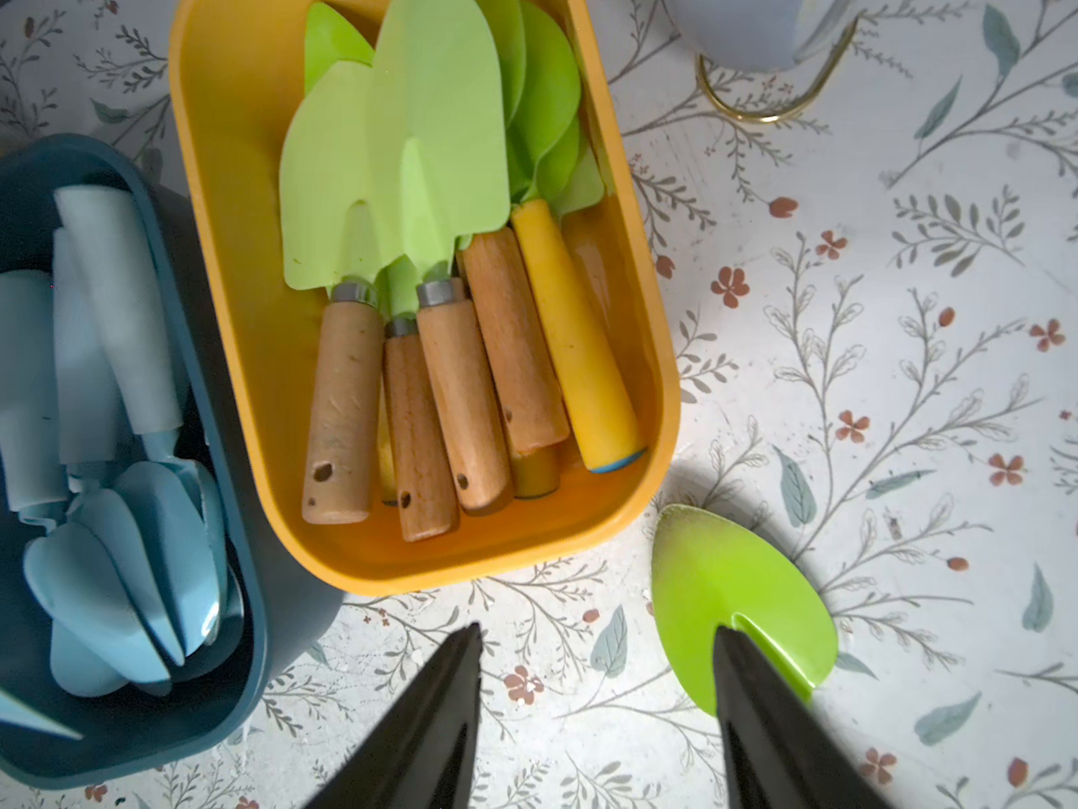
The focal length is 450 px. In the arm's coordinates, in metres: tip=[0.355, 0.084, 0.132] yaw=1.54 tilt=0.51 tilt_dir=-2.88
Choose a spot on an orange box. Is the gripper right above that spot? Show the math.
Orange box: at (237, 43)
Where the gripper would land: (645, 519)
Error right in the image ≈ -0.169 m
Error up in the image ≈ 0.190 m
Image right, in the arm's axes = (cos(yaw), sin(yaw)) = (cos(1.54), sin(1.54)) = (0.031, 1.000)
Image up, in the arm's axes = (-sin(yaw), cos(yaw)) = (-1.000, 0.031)
Move = error right * image right + error up * image up = -0.169 * (0.031, 1.000) + 0.190 * (-1.000, 0.031) = (-0.195, -0.163) m
Target = tip + move = (0.355, 0.084) + (-0.195, -0.163) = (0.160, -0.079) m
Length of the move = sqrt((-0.195)^2 + (-0.163)^2) = 0.254 m
Lined up (within 0.02 m)? 0.254 >= 0.02, so no
